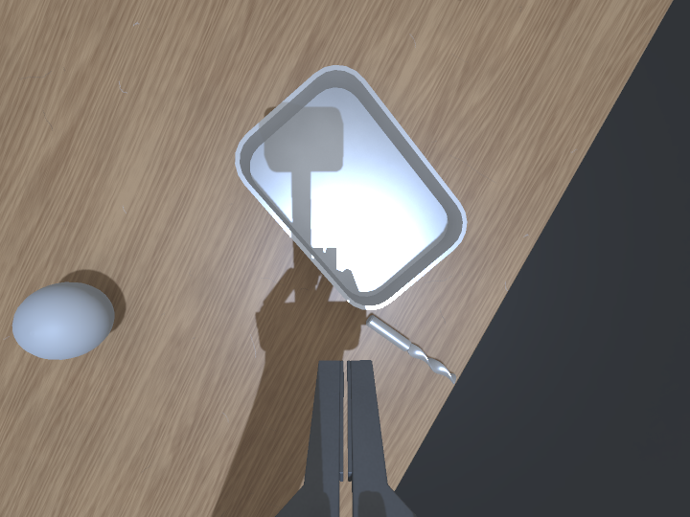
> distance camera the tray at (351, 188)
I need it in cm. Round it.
26cm.
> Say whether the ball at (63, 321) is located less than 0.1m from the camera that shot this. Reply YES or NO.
NO.
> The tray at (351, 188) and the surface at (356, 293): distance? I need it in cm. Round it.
9cm.
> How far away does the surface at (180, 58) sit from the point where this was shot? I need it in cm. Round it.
24cm.
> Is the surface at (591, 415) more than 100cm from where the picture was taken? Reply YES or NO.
YES.
